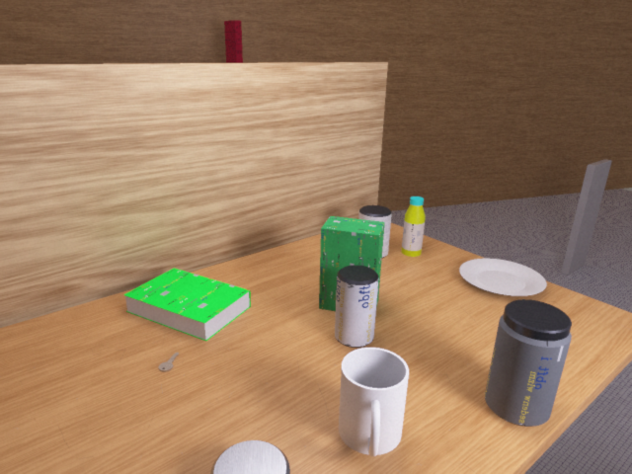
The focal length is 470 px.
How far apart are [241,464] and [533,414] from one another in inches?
14.59

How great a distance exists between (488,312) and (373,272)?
0.906 ft

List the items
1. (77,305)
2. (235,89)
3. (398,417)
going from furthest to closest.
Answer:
(235,89)
(77,305)
(398,417)

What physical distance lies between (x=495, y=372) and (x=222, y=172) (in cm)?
65.7

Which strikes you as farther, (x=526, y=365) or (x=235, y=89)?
(x=235, y=89)

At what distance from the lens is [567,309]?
0.892 m

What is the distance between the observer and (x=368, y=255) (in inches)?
31.80

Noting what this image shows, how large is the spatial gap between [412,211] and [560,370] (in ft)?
1.780

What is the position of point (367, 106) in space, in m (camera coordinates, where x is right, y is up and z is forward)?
(0.134, 0.338, 1.209)

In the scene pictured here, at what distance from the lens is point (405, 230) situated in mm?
1092

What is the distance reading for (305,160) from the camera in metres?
1.131

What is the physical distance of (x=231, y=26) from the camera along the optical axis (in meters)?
2.509

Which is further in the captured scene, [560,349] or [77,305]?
[77,305]

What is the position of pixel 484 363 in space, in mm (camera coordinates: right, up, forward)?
(264, -199, 733)

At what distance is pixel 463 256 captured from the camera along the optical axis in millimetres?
1111

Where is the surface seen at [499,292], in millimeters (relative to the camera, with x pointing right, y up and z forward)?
(359, -109, 916)

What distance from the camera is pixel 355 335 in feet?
2.464

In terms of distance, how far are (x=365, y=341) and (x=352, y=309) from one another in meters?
0.066

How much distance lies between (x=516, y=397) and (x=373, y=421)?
0.691ft

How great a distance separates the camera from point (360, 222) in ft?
2.761

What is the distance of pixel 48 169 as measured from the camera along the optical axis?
0.781 metres

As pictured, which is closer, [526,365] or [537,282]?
[526,365]

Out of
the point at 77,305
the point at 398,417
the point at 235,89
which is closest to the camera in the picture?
the point at 398,417
